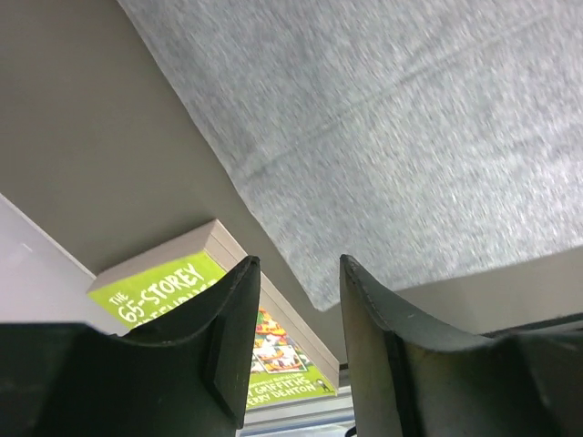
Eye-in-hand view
Is the point at (226, 411) nearer to the camera than the point at (482, 300), or the other way round?
(A) the point at (226, 411)
(B) the point at (482, 300)
Answer: (A)
Estimate how far from the lens the point at (158, 67) is.
(A) 2.3 cm
(B) 19.5 cm
(C) 4.7 cm
(D) 9.6 cm
Answer: (B)
Which is the more distant of the point at (420, 248) and the point at (516, 184)?
(A) the point at (516, 184)
(B) the point at (420, 248)
Answer: (B)
Is the green-covered book at (174, 283) nearer than 20 cm to the camera or not?
(A) Yes
(B) No
Answer: (B)
the depth at the point at (436, 221)?
(A) 51.9 cm
(B) 23.9 cm
(C) 112.8 cm
(D) 245.0 cm
Answer: (B)
How far into the scene is the point at (551, 252), counting from the camera?
(A) 24.6 cm
(B) 14.1 cm
(C) 42.9 cm
Answer: (A)
